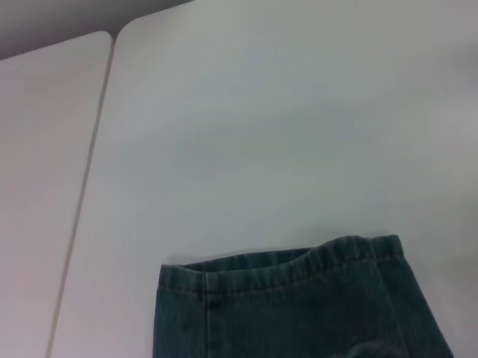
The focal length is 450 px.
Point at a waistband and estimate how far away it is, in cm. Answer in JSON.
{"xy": [258, 271], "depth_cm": 35.5}
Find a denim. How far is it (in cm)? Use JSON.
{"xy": [340, 298], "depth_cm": 31.9}
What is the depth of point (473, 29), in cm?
38.1
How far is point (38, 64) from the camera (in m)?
0.613
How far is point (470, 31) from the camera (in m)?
0.381
